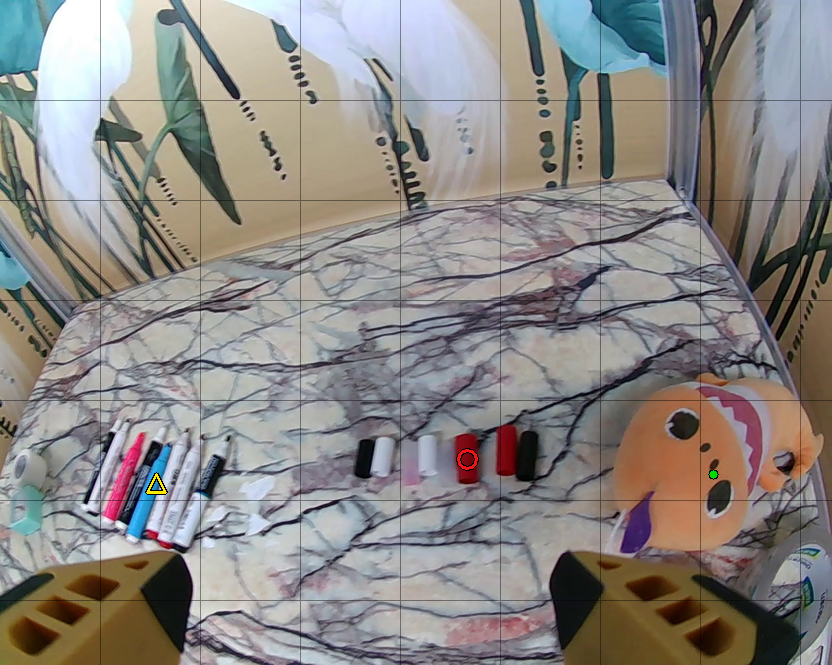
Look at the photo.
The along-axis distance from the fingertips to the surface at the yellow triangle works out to 22.6 cm.
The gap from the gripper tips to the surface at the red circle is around 24.5 cm.
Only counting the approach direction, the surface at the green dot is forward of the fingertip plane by 6.6 cm.
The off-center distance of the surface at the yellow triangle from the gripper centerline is 23.1 cm to the left.
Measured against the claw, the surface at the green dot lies right.
